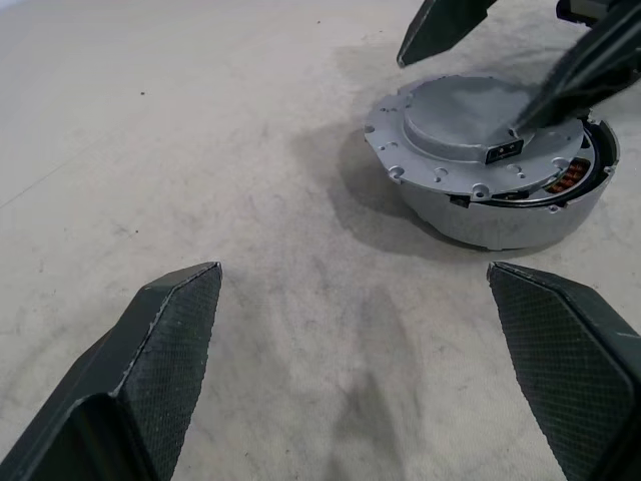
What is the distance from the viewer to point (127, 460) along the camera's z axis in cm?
6.1

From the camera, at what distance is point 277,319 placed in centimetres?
17.1

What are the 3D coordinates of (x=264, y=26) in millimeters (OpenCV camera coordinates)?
(-53, -205, 372)

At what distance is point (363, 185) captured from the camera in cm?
21.4

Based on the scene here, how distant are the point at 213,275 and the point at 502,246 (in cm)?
12.8

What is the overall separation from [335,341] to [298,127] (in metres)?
0.152

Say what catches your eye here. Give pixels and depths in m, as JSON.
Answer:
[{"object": "motor housing", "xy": [521, 214], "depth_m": 0.156}, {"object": "lid", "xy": [471, 131], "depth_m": 0.168}]

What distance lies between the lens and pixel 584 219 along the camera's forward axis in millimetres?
172

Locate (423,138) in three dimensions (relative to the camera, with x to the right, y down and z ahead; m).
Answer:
(0.045, -0.045, 0.174)

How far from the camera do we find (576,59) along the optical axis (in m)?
0.130

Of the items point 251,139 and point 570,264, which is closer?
point 570,264

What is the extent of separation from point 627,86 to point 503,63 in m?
0.152

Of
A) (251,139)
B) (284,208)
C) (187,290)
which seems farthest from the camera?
(251,139)

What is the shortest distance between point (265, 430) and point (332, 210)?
0.359ft

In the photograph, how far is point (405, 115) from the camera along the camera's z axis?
18.5 cm

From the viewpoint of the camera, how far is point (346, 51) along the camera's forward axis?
0.315m

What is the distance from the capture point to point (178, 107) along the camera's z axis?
299mm

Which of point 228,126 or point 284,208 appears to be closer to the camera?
point 284,208
